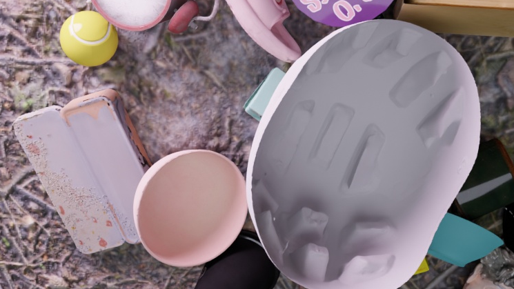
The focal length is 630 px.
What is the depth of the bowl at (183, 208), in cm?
81.5
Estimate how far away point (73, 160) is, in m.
0.825
